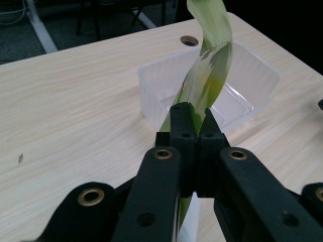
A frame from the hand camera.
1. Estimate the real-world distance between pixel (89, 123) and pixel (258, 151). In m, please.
0.300
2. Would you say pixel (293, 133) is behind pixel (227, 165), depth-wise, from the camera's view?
yes
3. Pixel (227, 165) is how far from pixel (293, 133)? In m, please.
0.427
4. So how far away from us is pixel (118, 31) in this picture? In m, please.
1.608
